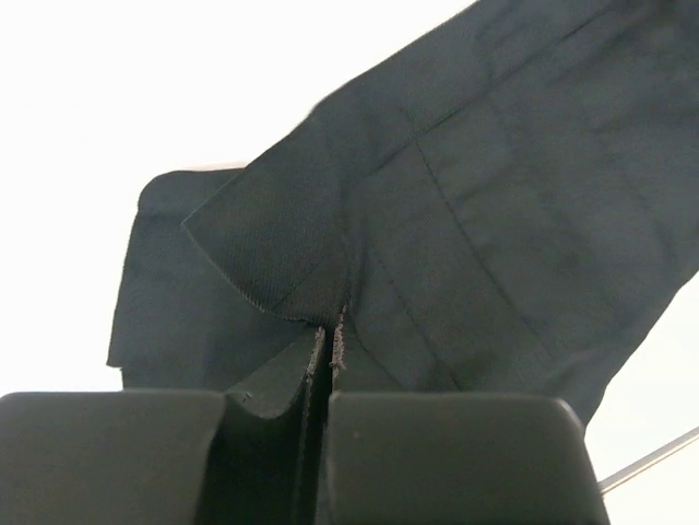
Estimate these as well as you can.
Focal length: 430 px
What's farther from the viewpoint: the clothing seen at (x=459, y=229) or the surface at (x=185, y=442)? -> the clothing seen at (x=459, y=229)
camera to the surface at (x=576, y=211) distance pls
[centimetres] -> around 21.3 centimetres
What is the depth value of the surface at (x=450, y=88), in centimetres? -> around 19.4 centimetres
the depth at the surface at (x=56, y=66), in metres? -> around 0.163 metres
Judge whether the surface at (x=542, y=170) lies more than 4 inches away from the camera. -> yep
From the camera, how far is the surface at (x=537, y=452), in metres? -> around 0.031 metres
